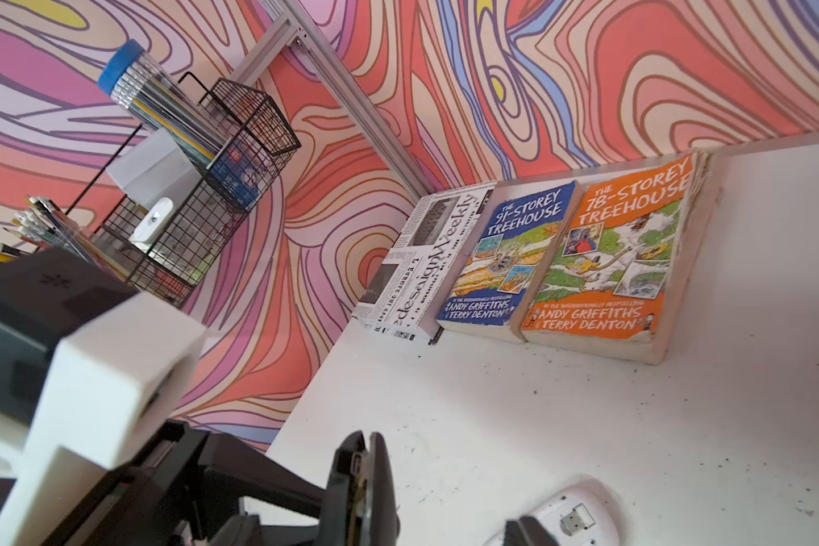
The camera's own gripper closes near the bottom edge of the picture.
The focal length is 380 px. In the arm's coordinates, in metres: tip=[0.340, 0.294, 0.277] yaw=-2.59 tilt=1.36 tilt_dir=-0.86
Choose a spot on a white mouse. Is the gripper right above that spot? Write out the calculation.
White mouse: pixel (573, 515)
Where the gripper would land: below the picture
Error right in the picture ≈ -0.010 m
Error up in the picture ≈ 0.091 m
Picture right, in the arm's axes = (cos(yaw), sin(yaw)) = (cos(-2.59), sin(-2.59)) = (-0.852, -0.524)
Picture up, in the arm's axes = (-sin(yaw), cos(yaw)) = (0.524, -0.852)
Move = error right · picture right + error up · picture up = -0.010 · (-0.852, -0.524) + 0.091 · (0.524, -0.852) = (0.056, -0.072) m
Target = tip + move = (0.340, 0.294) + (0.056, -0.072) = (0.396, 0.222) m
Distance to move = √(0.056² + (-0.072)²) = 0.091 m
Lined up (within 0.02 m)? 0.091 ≥ 0.02, so no
